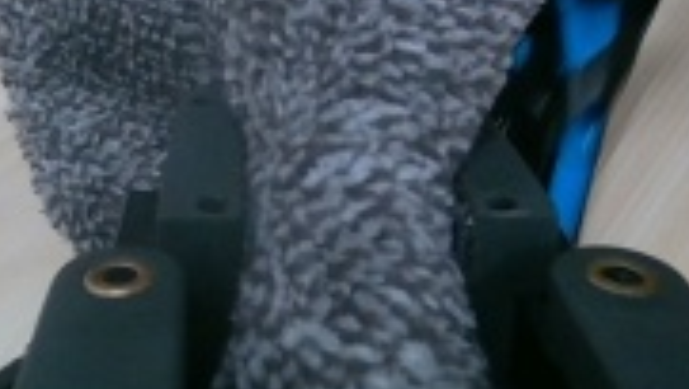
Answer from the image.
Depth to the surface at (295, 299), please.
It's about 7.5cm away.
Is it the surface at (382, 104) or the surface at (523, 55) that's closer to the camera?
I'd say the surface at (382, 104).
For my depth test, please say which of the surface at (580, 143) and the surface at (416, 352) is the farther object.
The surface at (580, 143) is farther.
How far is the surface at (317, 200) from where the picture was taken?
That's 7.9cm.
I'd like the distance from the camera to the surface at (74, 299).
It's roughly 6.8cm from the lens.
